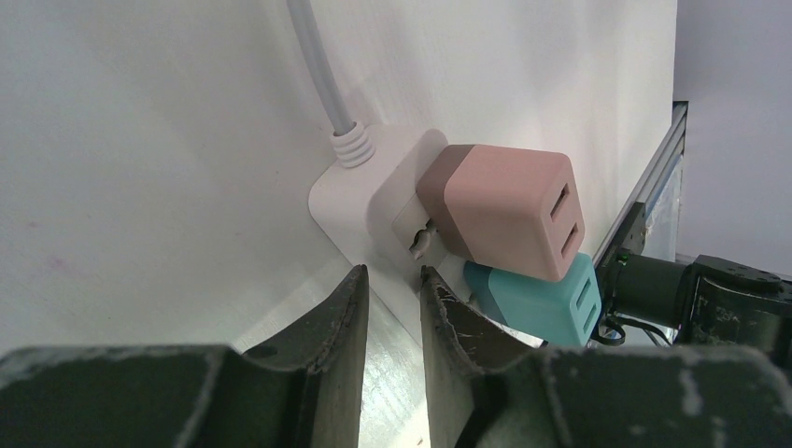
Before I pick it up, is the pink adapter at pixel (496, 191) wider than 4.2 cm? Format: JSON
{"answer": true}
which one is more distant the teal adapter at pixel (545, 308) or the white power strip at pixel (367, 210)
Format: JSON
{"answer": "teal adapter"}
